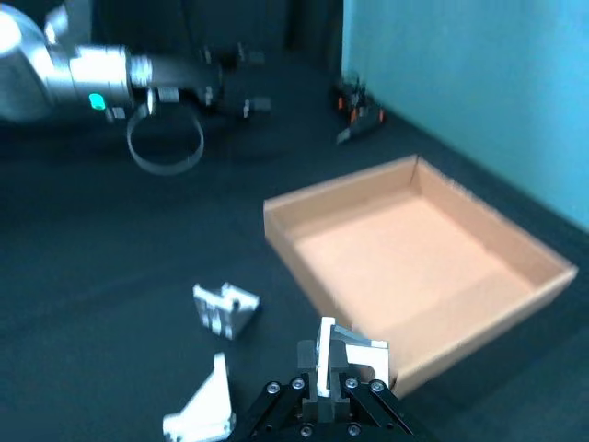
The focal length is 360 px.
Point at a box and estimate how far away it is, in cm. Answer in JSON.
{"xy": [396, 252], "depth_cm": 36.6}
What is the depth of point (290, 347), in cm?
28.7
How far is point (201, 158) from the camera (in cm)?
48.3
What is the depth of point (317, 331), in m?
0.30
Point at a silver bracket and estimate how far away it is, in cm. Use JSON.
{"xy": [225, 310], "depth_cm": 26.6}
